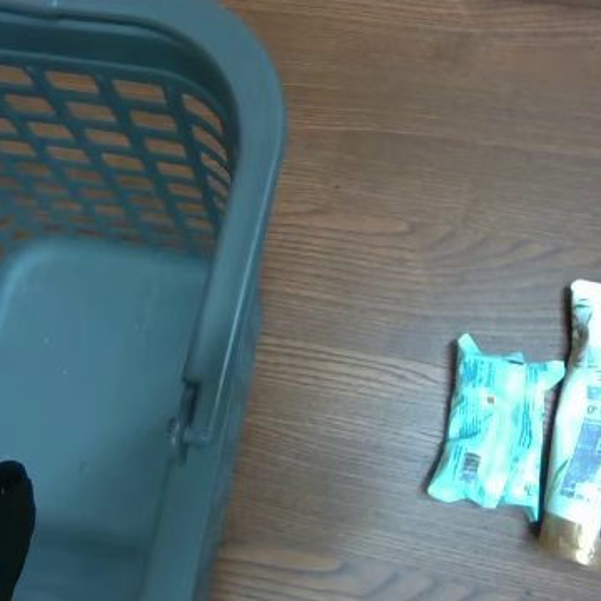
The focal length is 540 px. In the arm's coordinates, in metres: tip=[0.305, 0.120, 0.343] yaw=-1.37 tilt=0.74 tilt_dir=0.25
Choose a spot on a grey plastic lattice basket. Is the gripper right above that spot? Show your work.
Grey plastic lattice basket: at (29, 144)
Where the gripper would land: (327, 466)
Offset right in the image ≈ -0.175 m
Offset up in the image ≈ 0.183 m
Image right, in the arm's axes = (cos(yaw), sin(yaw)) = (cos(-1.37), sin(-1.37)) = (0.199, -0.980)
Image up, in the arm's axes = (-sin(yaw), cos(yaw)) = (0.980, 0.199)
Move = offset right × image right + offset up × image up = -0.175 × (0.199, -0.980) + 0.183 × (0.980, 0.199) = (0.145, 0.208) m
Goal = tip + move = (0.305, 0.120) + (0.145, 0.208) = (0.450, 0.328) m
Length of the move = √(0.145² + 0.208²) = 0.254 m
Lined up (within 0.02 m)? 0.254 ≥ 0.02, so no
